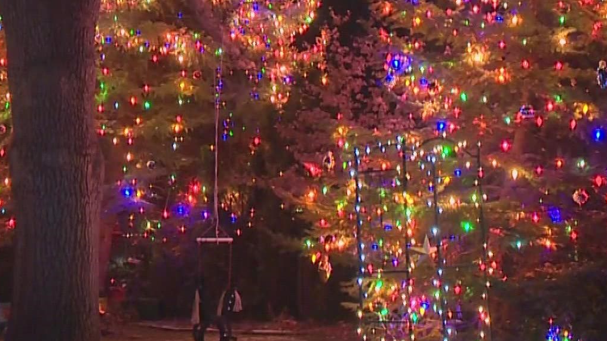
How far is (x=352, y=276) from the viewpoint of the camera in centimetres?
1841

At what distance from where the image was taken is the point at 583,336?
11.1 meters

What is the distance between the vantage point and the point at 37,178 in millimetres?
11453

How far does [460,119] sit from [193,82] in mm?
5838

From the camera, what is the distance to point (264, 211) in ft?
66.5

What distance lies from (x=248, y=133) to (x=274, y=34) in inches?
93.6

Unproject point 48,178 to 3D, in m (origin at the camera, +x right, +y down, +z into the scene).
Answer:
(-2.75, 0.08, 11.42)

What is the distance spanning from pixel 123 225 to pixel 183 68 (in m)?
4.20

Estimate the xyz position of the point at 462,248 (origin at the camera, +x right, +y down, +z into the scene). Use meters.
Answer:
(2.04, 1.01, 13.04)

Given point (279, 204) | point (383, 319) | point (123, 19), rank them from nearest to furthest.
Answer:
point (383, 319)
point (123, 19)
point (279, 204)

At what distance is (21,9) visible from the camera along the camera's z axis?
1159cm

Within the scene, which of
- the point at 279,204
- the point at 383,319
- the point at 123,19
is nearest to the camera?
the point at 383,319

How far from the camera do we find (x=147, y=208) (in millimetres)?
18607

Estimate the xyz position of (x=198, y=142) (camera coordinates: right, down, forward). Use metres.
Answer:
(-1.93, -0.52, 19.02)

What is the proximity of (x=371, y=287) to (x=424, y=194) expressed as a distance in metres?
1.73

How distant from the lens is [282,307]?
2074 centimetres

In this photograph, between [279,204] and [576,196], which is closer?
[576,196]

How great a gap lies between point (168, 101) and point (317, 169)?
11.8ft

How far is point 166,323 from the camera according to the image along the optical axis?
19.2 m

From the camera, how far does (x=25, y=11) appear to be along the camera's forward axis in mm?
11569

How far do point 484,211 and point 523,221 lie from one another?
0.50m

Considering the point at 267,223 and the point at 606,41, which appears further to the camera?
the point at 267,223

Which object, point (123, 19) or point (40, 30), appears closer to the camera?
point (40, 30)
